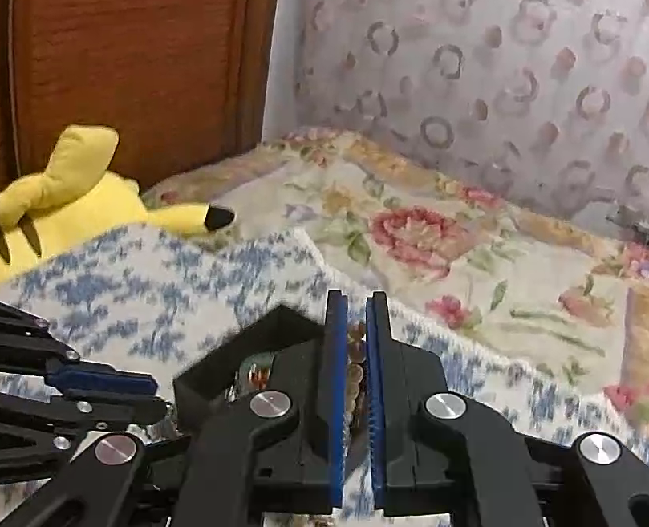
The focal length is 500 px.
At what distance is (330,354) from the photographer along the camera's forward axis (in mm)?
99

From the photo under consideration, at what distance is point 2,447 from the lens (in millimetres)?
155

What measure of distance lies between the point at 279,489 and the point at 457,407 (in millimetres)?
33

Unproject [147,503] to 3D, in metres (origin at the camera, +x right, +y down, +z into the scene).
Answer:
(-0.029, 0.040, 0.071)

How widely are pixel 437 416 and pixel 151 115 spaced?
48.27 inches

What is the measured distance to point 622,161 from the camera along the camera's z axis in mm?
1758

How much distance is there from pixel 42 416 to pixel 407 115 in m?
2.16

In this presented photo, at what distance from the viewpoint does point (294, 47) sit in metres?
2.28

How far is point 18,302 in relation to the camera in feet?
1.43

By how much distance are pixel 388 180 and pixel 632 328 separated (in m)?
0.80

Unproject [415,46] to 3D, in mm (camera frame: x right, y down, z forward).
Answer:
(396, -938, 1983)

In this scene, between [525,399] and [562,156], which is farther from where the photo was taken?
[562,156]

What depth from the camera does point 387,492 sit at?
7.2cm

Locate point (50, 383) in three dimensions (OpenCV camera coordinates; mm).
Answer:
(-133, 63, 212)

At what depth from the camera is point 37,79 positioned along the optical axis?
81.4 centimetres

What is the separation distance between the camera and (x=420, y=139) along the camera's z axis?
217.4 centimetres

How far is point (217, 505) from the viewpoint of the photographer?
6.3 centimetres

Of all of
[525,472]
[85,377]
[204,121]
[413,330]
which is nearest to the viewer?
[525,472]

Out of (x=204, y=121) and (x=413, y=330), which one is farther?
(x=204, y=121)

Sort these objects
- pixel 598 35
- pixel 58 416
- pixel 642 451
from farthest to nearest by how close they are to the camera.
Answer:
pixel 598 35
pixel 642 451
pixel 58 416

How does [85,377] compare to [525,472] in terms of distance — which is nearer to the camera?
[525,472]

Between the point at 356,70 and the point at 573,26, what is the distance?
3.322ft

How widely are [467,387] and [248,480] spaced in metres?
0.39
